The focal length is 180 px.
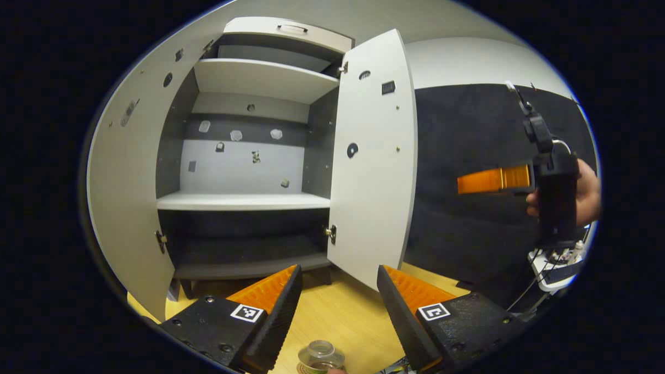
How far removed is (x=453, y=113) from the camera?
978 millimetres

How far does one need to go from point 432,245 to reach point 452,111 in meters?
1.16

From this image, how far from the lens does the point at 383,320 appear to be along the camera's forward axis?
313mm

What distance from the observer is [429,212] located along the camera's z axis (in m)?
1.02

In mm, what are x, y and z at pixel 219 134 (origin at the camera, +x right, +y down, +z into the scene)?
(-415, -219, 520)

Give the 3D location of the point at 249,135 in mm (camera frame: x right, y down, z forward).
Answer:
(-314, -222, 585)

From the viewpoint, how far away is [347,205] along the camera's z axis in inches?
16.39

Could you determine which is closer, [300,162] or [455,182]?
[300,162]

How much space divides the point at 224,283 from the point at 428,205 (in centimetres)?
117.8

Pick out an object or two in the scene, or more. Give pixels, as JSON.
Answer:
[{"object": "clear bottle", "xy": [320, 356]}, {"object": "grey cabinet", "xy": [246, 200]}, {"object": "round coaster", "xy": [305, 372]}]

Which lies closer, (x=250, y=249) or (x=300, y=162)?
(x=250, y=249)

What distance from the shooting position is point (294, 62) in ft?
1.79

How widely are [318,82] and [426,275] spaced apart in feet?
2.83

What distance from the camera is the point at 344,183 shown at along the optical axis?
43.2cm

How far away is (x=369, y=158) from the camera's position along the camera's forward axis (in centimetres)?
35.6

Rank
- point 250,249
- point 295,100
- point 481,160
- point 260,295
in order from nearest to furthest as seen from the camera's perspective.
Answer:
1. point 260,295
2. point 250,249
3. point 295,100
4. point 481,160

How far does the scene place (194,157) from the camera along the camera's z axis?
0.48 meters

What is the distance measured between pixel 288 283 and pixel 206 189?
1.955ft
